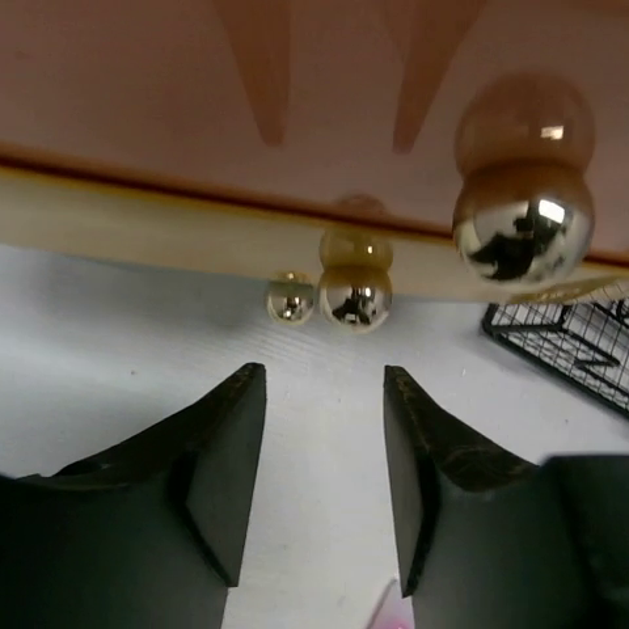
How wide should I open the fingers to get around the small metal ball knob at column 355, row 294 in mm?
Approx. 21 mm.
What's the actual width across the larger metal ball at column 524, row 216 in mm?
Approx. 22 mm.
Range to the small metal ball knob at column 355, row 294 in mm?
Approx. 143 mm.
The larger metal ball at column 524, row 216 and the small metal ball knob at column 355, row 294: distance in mm?
Approx. 69 mm.
